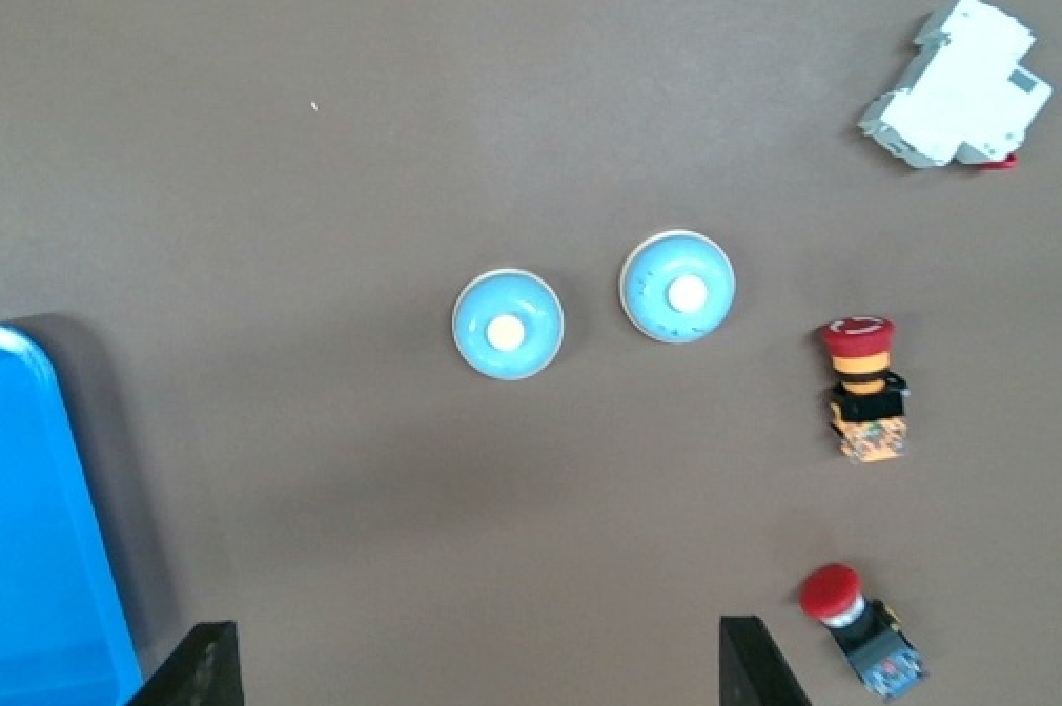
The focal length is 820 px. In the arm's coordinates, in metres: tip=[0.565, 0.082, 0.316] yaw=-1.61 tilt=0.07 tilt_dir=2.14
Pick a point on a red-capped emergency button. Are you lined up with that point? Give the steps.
Red-capped emergency button: at (856, 335)
Spot straight below the gripper: (538, 363)
Error right in the image ≈ 0.174 m
Error up in the image ≈ 0.015 m
Image right, in the arm's axes = (cos(yaw), sin(yaw)) = (cos(-1.61), sin(-1.61)) = (-0.039, -0.999)
Image up, in the arm's axes = (-sin(yaw), cos(yaw)) = (0.999, -0.039)
Move = error right × image right + error up × image up = 0.174 × (-0.039, -0.999) + 0.015 × (0.999, -0.039) = (0.008, -0.174) m
Goal = tip + move = (0.565, 0.082) + (0.008, -0.174) = (0.573, -0.092) m
Length of the move = √(0.008² + (-0.174)²) = 0.174 m
Lined up (within 0.02 m)? 0.174 ≥ 0.02, so no
